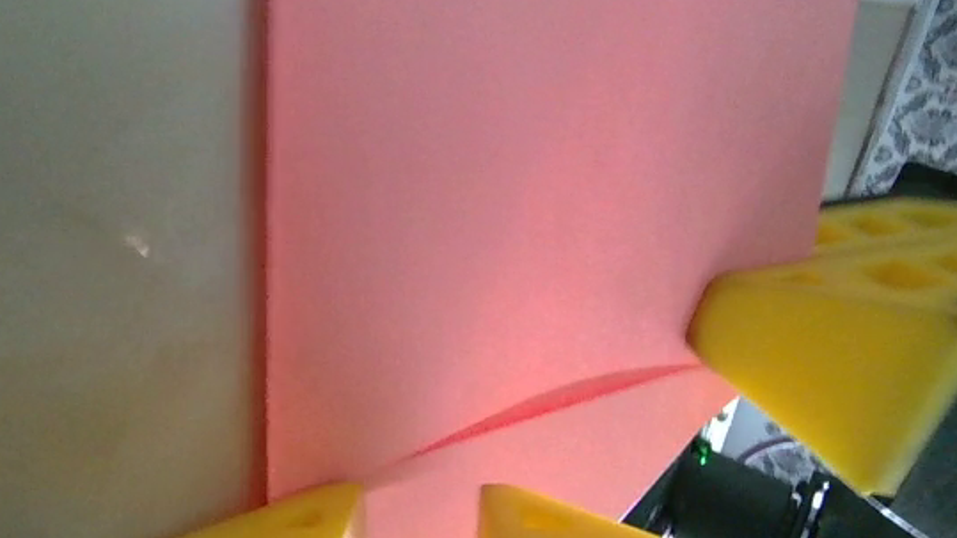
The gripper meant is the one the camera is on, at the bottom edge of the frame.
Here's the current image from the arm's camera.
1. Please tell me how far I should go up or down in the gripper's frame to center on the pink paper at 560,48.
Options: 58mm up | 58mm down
58mm up
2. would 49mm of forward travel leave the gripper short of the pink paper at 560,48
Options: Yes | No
No
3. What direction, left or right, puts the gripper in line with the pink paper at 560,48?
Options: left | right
right
